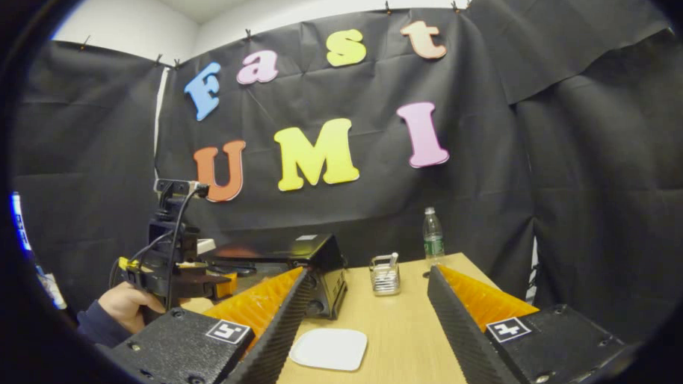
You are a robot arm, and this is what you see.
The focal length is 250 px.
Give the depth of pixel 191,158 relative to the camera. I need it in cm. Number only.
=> 111.1
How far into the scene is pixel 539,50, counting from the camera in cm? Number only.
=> 50.1
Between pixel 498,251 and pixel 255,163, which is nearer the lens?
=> pixel 498,251
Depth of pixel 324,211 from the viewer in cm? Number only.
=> 99.0
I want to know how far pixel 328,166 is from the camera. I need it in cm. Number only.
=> 100.4
